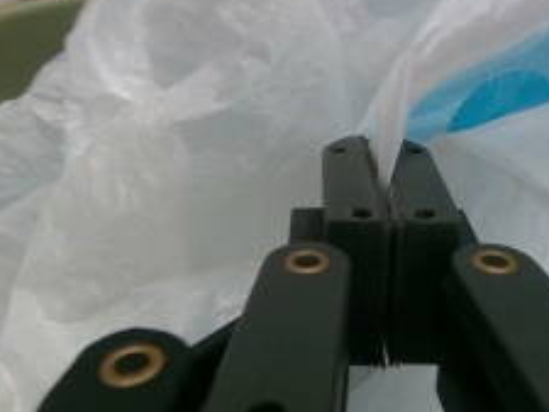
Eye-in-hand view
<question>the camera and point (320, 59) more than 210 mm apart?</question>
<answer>no</answer>
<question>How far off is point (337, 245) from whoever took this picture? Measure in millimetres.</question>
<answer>85 mm</answer>
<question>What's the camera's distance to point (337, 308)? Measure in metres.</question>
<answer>0.066 m</answer>
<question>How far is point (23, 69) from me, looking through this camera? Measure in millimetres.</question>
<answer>222 mm</answer>
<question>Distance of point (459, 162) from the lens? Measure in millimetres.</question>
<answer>127 mm</answer>
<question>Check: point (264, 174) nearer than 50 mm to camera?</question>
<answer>no</answer>
